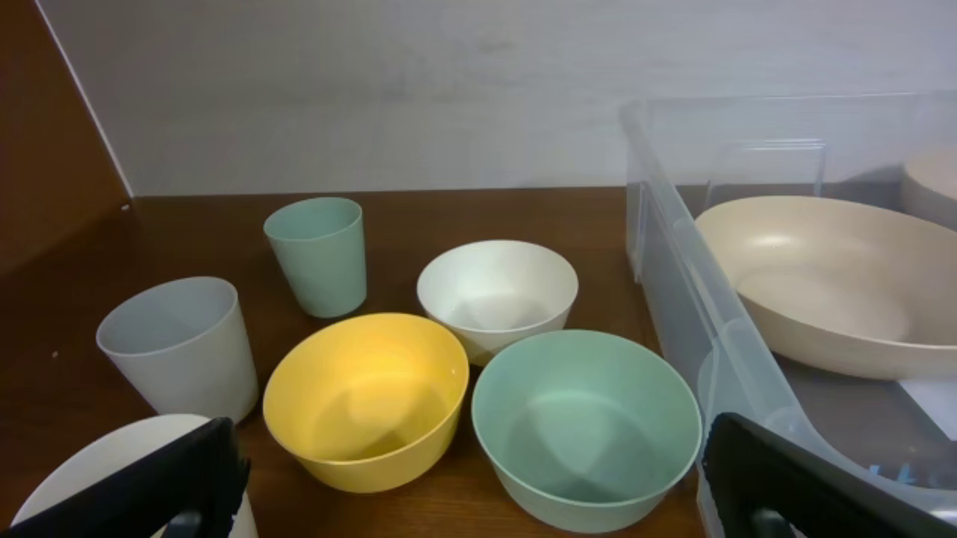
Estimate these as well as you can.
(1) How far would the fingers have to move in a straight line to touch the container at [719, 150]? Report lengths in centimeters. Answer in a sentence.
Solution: The container at [719, 150] is located 42.5cm from the end effector's fingertips.
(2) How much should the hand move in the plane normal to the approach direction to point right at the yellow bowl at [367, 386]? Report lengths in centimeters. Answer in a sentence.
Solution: To center the yellow bowl at [367, 386] on the tool axis, the gripper moves 7.3cm to the left and 13.3cm down.
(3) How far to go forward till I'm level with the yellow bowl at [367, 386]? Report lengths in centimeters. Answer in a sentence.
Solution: The yellow bowl at [367, 386] lies ahead of the gripper tips, along the gripper axis, by 17.7cm.
